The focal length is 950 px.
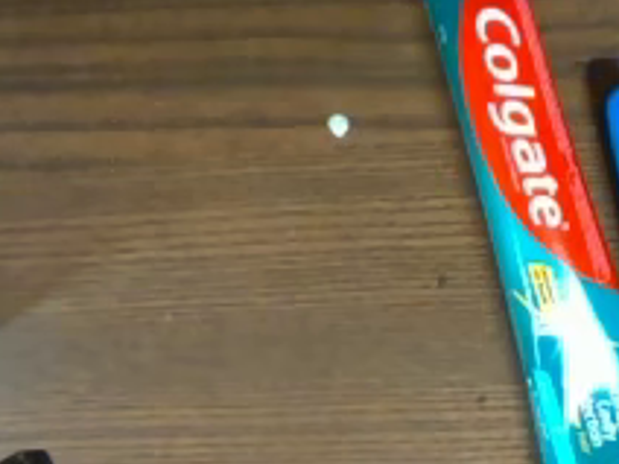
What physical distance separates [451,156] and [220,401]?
84 millimetres

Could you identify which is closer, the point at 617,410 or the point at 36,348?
the point at 617,410

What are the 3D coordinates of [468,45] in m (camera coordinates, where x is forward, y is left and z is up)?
(0.189, -0.032, 0.038)

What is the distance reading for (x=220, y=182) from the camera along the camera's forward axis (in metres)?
0.23

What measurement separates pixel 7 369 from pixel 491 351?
0.401 feet

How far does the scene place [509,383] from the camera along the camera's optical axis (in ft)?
0.73

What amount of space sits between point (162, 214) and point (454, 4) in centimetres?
9.1

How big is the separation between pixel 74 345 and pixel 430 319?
0.09m

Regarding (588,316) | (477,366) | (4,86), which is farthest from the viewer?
(4,86)

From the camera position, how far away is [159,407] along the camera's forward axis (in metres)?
0.25

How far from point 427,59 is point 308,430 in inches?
3.72

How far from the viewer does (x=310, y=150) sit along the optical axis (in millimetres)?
226

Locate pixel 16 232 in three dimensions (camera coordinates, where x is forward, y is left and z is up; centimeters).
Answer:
(25.3, 6.9, 0.1)

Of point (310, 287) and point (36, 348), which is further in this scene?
point (36, 348)

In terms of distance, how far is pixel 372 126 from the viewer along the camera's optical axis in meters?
0.22

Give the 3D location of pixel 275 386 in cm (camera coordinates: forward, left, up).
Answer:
(24.0, 0.7, -3.7)

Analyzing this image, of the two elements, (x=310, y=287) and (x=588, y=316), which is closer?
(x=588, y=316)

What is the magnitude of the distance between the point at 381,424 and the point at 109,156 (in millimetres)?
91

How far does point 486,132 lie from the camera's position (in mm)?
193

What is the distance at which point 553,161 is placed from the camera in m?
0.19

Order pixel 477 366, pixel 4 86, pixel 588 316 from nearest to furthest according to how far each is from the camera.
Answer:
pixel 588 316, pixel 477 366, pixel 4 86

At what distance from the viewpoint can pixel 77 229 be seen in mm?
248

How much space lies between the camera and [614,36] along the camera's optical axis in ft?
0.65
